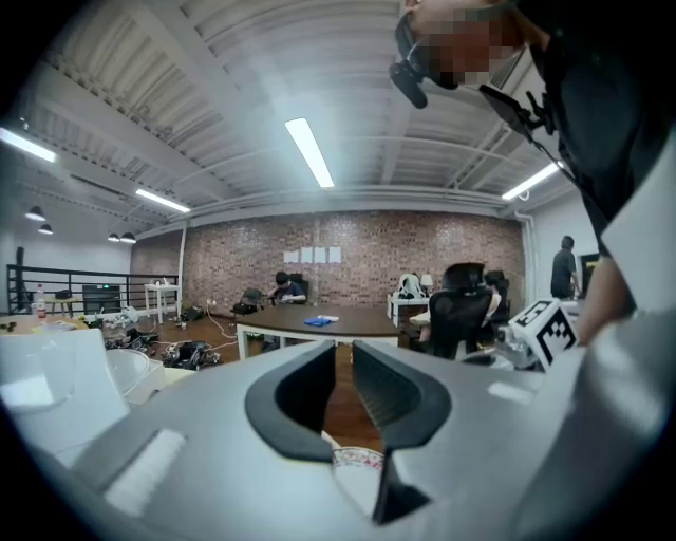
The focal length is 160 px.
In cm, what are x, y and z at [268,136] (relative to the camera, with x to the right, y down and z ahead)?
(-93.4, -167.7, 167.3)

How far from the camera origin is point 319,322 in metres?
1.068

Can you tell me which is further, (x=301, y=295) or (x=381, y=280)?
(x=381, y=280)

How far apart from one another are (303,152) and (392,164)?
1365 millimetres

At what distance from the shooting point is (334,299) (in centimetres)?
289.6

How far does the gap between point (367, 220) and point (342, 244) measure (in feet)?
2.169

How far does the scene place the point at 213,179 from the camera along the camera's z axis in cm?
236.5

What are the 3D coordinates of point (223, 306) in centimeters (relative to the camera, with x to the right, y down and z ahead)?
(-263.5, 96.8, 309.4)

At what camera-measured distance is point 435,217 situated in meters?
2.861

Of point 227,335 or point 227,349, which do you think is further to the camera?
point 227,335

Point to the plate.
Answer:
(354,461)

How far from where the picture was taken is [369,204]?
9.717 ft

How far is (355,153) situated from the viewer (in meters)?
2.145

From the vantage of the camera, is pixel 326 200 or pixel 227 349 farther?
pixel 326 200

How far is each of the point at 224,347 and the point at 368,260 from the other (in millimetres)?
2721

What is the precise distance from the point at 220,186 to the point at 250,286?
2.142 meters

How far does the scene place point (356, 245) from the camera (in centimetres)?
294.4

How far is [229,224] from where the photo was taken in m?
3.243
